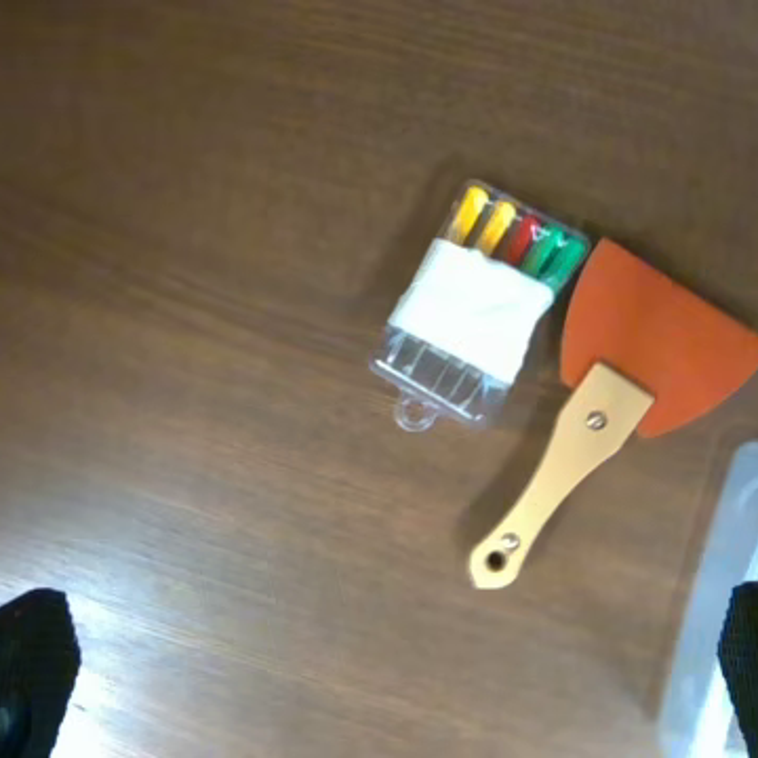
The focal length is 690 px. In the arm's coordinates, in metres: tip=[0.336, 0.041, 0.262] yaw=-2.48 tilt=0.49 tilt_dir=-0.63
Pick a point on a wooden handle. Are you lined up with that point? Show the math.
Wooden handle: pixel (601, 413)
Spot straight below the gripper: (476, 449)
Gap right in the picture ≈ 0.062 m
Gap up in the picture ≈ 0.020 m
Picture right, in the arm's axes = (cos(yaw), sin(yaw)) = (cos(-2.48), sin(-2.48)) = (-0.789, -0.614)
Picture up, in the arm's axes = (-sin(yaw), cos(yaw)) = (0.614, -0.789)
Move = gap right × picture right + gap up × picture up = 0.062 × (-0.789, -0.614) + 0.020 × (0.614, -0.789) = (-0.037, -0.054) m
New position = tip + move = (0.336, 0.041) + (-0.037, -0.054) = (0.299, -0.013) m
Distance to move = √((-0.037)² + (-0.054)²) = 0.065 m
Lined up (within 0.02 m)? 0.065 ≥ 0.02, so no
